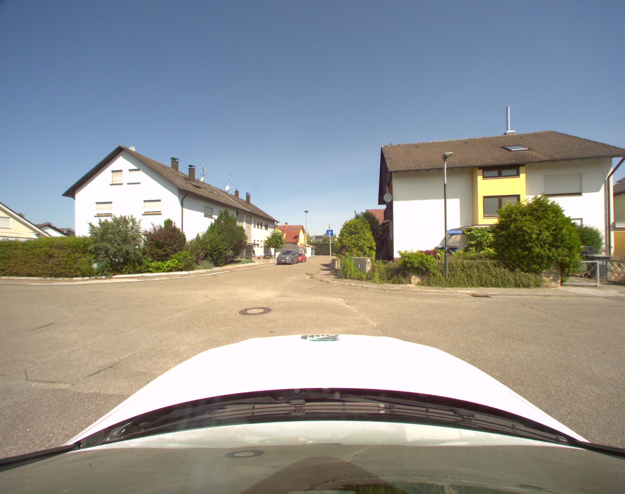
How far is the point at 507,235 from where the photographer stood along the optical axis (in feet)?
30.4

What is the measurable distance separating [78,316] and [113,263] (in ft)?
32.8

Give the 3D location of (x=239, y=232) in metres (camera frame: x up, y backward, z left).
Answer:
(1.19, -21.88, 7.24)

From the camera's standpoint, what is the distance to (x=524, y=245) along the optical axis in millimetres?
8815

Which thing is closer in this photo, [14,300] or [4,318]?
[4,318]

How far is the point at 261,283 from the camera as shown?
11.2 m

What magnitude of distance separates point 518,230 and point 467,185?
8.21m

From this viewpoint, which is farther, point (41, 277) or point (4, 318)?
point (41, 277)

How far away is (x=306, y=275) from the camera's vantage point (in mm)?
15324

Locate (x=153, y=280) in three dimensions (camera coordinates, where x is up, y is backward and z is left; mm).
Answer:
(-1940, -13008, 9071)

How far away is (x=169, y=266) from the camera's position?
15.9 m

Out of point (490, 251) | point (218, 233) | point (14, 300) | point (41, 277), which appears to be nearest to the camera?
point (14, 300)

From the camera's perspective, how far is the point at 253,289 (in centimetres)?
925

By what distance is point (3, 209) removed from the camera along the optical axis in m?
26.9

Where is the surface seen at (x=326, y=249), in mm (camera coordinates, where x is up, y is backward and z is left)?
(-1166, -76064, -3093)

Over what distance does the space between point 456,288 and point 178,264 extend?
16.6 meters

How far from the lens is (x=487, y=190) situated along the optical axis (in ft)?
48.7

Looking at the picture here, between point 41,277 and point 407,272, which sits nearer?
point 407,272

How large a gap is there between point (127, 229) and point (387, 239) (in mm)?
17624

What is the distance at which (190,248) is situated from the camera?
17144mm

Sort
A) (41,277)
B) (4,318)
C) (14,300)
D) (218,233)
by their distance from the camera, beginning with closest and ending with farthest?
(4,318)
(14,300)
(41,277)
(218,233)

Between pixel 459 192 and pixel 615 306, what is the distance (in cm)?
1142

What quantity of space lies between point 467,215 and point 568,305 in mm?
10821
